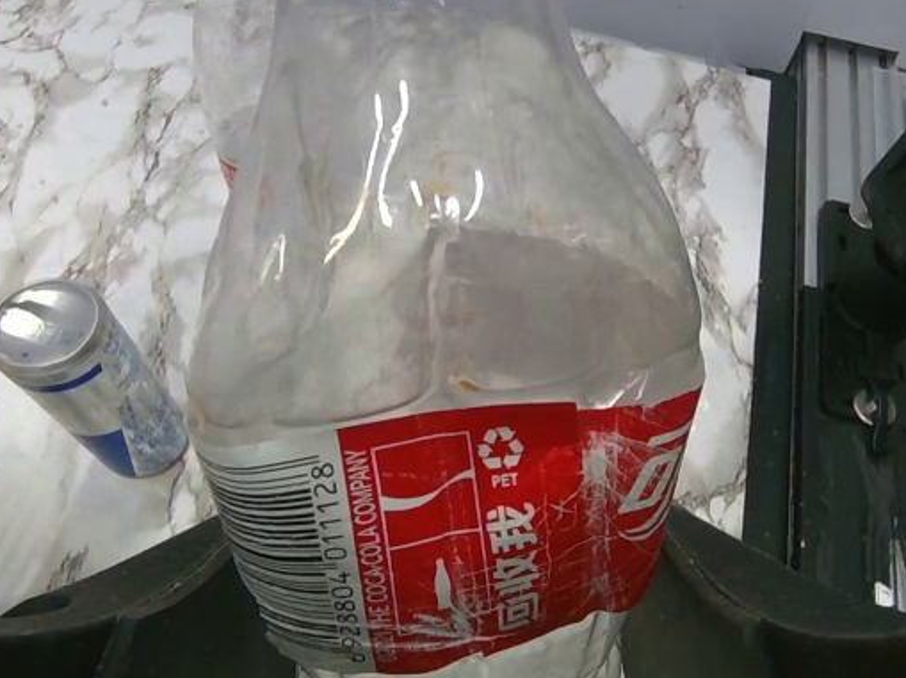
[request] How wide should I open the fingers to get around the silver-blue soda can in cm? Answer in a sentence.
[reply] For the silver-blue soda can, the width is 5.2 centimeters.
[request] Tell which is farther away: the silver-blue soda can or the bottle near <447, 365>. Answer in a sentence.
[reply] Between the silver-blue soda can and the bottle near <447, 365>, the more distant from the lens is the silver-blue soda can.
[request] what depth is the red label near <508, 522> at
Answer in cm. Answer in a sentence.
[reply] The red label near <508, 522> lies at roughly 7.4 centimeters from the camera.
